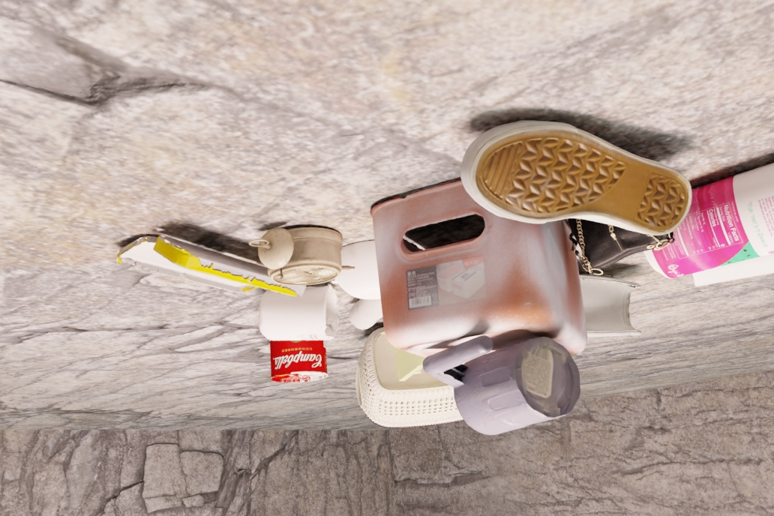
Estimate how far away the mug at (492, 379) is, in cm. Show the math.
Opposite edges: (425, 371), (579, 372)
Actual size ~ 15.4 cm
Apparent size = sqrt((579 - 425)**2 + (372 - 371)**2) = 154 px
Focal length ~ 690 px
Distance from the camera = focal length * actual size / apparent size = 690 * 15.4 / 154 = 69.0 cm
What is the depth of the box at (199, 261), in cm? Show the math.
Opposite edges: (125, 245), (304, 289)
Actual size ~ 22.0 cm
Apparent size = sqrt((304 - 125)**2 + (289 - 245)**2) = 184 px
Distance from the camera = focal length * actual size / apparent size = 690 * 22.0 / 184 = 82.5 cm
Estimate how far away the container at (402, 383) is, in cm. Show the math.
Opposite edges: (362, 350), (461, 420)
Actual size ~ 22.3 cm
Apparent size = sqrt((461 - 362)**2 + (420 - 350)**2) = 121 px
Distance from the camera = focal length * actual size / apparent size = 690 * 22.3 / 121 = 127.2 cm
